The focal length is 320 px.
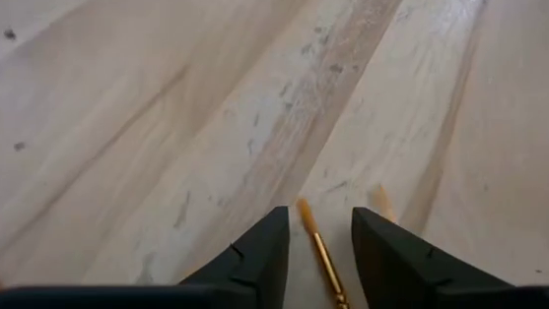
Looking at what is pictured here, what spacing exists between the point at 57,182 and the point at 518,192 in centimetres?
15.2

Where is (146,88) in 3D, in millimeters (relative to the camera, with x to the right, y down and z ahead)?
(-45, -24, 116)

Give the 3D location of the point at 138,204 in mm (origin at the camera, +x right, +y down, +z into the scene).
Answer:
(-40, 15, 96)

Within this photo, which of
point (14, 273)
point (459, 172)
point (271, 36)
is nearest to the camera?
point (14, 273)

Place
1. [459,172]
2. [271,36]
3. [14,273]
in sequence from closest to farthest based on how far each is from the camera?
[14,273] < [459,172] < [271,36]

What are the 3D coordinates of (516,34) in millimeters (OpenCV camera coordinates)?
(116, -58, 149)

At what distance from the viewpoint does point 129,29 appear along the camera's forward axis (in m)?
0.13

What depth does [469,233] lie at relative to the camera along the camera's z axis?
0.10 m

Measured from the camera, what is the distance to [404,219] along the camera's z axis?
100 millimetres

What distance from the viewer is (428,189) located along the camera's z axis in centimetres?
10.6

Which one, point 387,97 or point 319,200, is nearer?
point 319,200

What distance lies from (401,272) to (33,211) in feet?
0.33

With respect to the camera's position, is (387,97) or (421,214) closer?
(421,214)

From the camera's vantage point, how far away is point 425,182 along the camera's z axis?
0.351ft

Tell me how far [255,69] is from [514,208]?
0.10m

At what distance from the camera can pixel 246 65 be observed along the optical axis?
0.12m

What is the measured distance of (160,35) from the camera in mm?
128

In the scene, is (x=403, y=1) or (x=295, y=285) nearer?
(x=295, y=285)

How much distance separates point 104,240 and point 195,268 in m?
0.03

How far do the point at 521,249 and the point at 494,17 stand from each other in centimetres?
11.7

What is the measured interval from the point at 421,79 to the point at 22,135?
0.474ft

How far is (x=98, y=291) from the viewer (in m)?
0.04

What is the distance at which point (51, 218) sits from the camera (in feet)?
0.30
